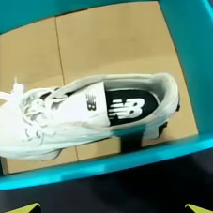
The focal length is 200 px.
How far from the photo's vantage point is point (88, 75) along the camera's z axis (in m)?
0.34

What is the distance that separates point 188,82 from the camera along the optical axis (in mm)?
321

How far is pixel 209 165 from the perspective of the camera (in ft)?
1.01

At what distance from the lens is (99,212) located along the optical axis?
296mm

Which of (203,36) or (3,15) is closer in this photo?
(203,36)

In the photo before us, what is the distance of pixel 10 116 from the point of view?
247 millimetres

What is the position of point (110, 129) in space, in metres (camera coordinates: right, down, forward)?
(0.004, 0.024, 0.210)

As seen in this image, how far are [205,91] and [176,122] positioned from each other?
7.6cm

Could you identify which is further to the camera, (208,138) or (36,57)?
(36,57)

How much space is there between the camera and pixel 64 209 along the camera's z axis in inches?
11.72

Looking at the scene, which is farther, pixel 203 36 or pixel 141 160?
pixel 203 36

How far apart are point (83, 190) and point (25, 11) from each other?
1.118 ft

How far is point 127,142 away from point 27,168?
17.5 cm

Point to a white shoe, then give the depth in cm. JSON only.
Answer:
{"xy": [73, 119], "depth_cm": 22.2}

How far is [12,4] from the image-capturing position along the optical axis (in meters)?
0.29

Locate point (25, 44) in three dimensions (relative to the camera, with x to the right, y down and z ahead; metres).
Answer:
(-0.156, -0.125, 0.351)

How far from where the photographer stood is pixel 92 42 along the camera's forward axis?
348 mm

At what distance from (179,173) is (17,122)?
0.27 metres
